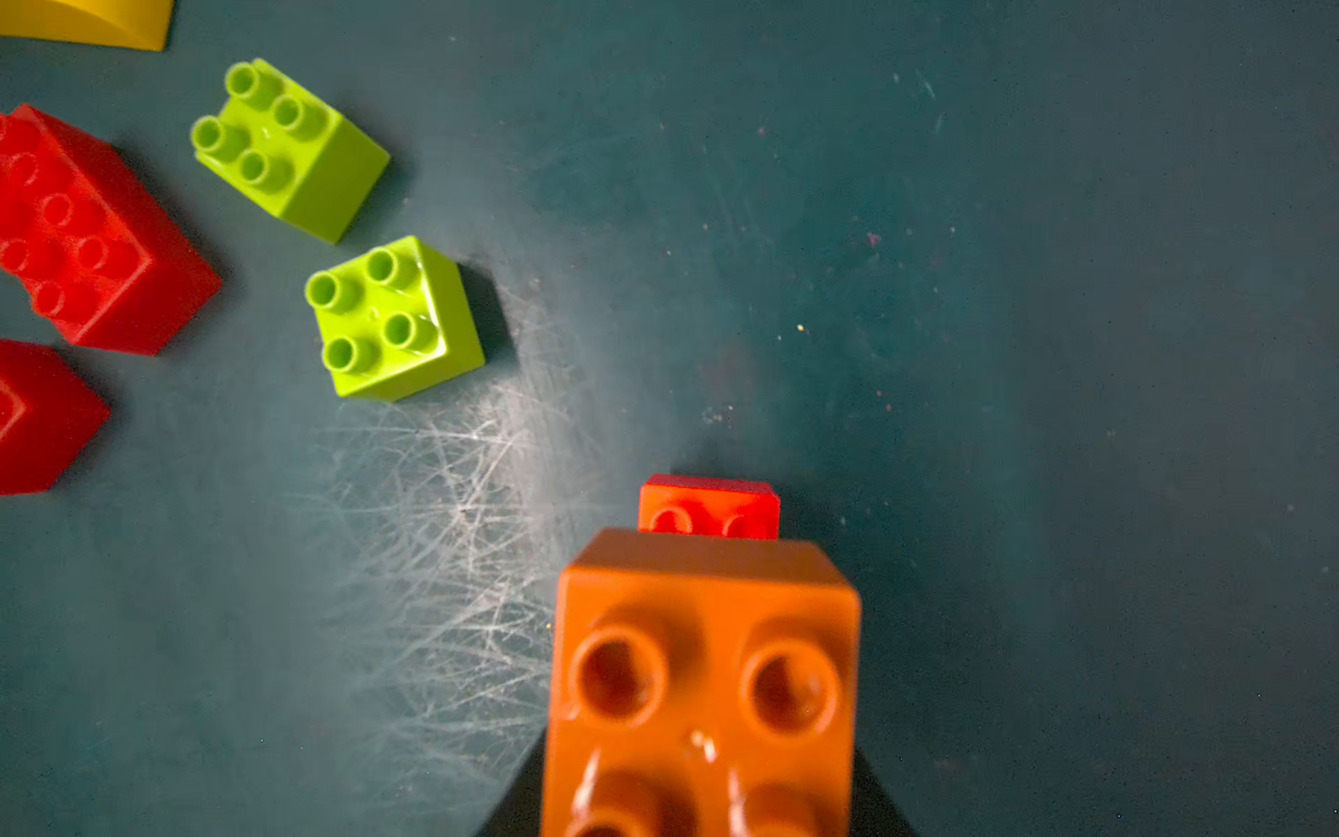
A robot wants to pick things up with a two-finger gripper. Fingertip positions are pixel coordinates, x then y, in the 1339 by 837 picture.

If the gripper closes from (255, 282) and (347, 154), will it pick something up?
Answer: No

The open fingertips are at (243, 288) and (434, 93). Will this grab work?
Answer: Yes

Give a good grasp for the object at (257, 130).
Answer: [[245, 225], [382, 107]]

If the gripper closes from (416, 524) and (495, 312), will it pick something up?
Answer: No

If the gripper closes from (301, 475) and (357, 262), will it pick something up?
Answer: No

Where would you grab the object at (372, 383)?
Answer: [[394, 209], [433, 456]]

